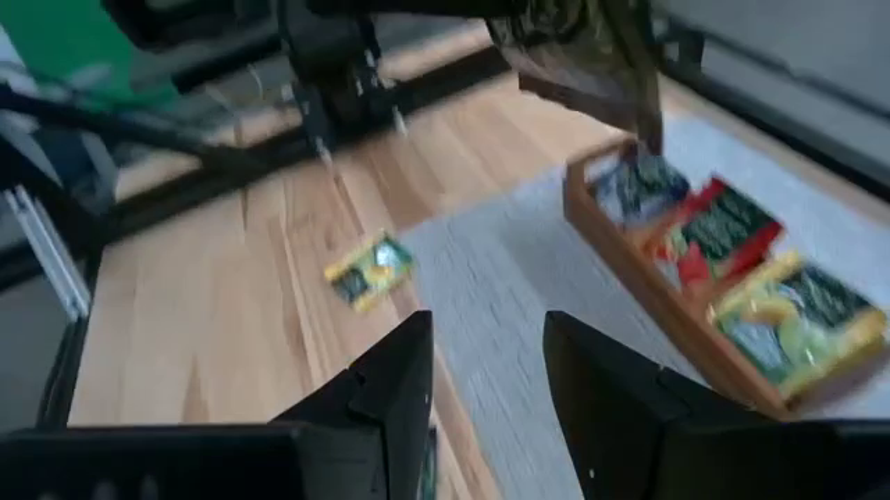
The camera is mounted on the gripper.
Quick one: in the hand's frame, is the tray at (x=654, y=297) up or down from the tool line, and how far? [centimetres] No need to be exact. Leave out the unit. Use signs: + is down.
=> 10
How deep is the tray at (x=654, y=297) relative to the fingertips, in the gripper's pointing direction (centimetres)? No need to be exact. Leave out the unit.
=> 21
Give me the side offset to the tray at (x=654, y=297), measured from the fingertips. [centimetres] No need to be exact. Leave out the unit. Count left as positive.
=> -14
